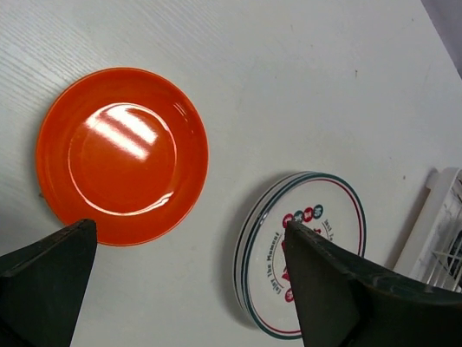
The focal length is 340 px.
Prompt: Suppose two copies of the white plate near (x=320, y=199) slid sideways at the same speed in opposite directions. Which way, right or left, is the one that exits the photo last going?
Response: left

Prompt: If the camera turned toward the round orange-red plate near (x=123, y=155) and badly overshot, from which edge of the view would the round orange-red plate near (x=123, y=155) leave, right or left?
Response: right

